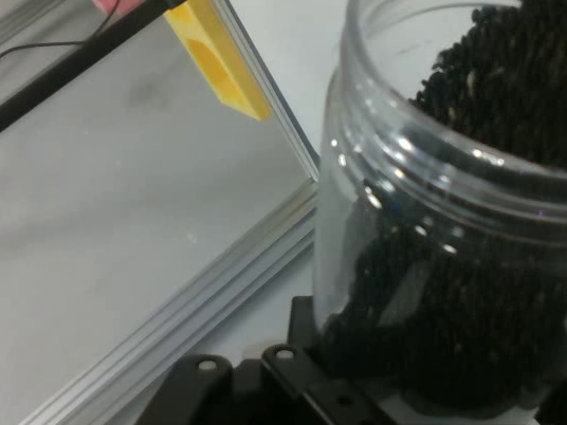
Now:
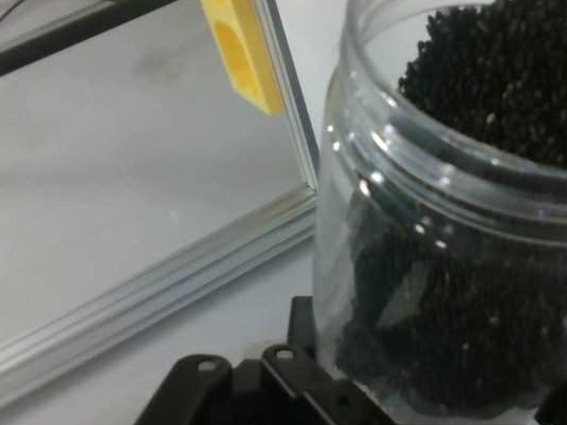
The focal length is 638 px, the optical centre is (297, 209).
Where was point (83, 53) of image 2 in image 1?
[71, 98]
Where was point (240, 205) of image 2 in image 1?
[251, 214]
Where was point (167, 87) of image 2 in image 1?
[159, 113]
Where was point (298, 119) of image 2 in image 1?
[288, 119]
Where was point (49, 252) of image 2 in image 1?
[77, 299]
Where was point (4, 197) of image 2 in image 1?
[24, 254]
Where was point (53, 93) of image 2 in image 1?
[51, 143]
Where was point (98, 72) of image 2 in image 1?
[90, 113]
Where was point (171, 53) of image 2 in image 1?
[156, 79]
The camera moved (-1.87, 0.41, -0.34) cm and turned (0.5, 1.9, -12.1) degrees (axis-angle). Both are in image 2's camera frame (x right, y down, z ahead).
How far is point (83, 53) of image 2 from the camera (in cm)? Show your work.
Match in image 1: (71, 98)
Lens distortion: small
With the camera's turn undone = (71, 98) rotated by (-0.5, -1.9, 12.1) degrees = (76, 55)
Shift in x = 76 − 83 = -7 px, too small to triangulate
Depth ≈ 187.8 cm
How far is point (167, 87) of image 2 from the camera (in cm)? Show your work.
Match in image 1: (159, 113)
Lens distortion: small
With the camera's turn undone = (159, 113) rotated by (-0.5, -1.9, 12.1) degrees = (160, 89)
Shift in x = 160 − 167 = -7 px, too small to triangulate
Depth ≈ 159.6 cm
